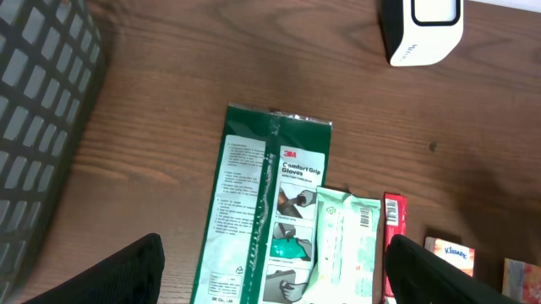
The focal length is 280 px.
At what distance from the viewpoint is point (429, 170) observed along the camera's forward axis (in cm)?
37.7

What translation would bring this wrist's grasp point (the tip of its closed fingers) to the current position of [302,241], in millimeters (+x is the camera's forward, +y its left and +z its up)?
(226, -36, -70)

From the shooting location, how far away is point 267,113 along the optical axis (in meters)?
0.36

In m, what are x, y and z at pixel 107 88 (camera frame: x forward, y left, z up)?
(0.347, 0.210, 0.082)

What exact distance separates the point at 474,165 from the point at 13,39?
1.701 feet

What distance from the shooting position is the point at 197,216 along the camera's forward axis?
0.33 meters

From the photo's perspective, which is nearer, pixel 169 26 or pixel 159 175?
pixel 159 175

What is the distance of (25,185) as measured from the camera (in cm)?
23.6

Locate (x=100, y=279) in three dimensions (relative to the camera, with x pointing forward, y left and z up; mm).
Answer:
(65, 41, -30)

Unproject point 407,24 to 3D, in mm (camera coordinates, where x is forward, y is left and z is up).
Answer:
(353, -174, 167)

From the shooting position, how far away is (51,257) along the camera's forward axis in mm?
296

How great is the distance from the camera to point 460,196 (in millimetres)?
374

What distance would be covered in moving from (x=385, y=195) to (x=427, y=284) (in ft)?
1.02

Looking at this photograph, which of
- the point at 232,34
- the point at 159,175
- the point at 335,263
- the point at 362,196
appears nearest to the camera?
the point at 335,263

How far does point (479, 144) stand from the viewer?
0.40 meters

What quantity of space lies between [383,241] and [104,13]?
47.9 cm

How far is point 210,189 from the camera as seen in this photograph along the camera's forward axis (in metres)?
0.34

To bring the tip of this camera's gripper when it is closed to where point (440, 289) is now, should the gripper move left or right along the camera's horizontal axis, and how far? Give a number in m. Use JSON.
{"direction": "right", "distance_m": 0.041}

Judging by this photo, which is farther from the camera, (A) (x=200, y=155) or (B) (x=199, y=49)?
(B) (x=199, y=49)

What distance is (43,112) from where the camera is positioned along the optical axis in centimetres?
23.6

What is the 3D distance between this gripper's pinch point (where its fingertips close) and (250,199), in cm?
23.0

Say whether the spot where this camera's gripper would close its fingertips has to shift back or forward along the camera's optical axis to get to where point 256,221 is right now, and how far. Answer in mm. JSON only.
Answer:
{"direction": "forward", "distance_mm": 221}

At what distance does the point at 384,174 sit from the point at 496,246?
0.588ft

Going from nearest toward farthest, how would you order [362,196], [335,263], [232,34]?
[335,263] < [362,196] < [232,34]

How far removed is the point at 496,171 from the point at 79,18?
1.789 ft

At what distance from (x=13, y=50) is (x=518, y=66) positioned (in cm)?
63.5

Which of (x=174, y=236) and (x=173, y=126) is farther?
(x=173, y=126)
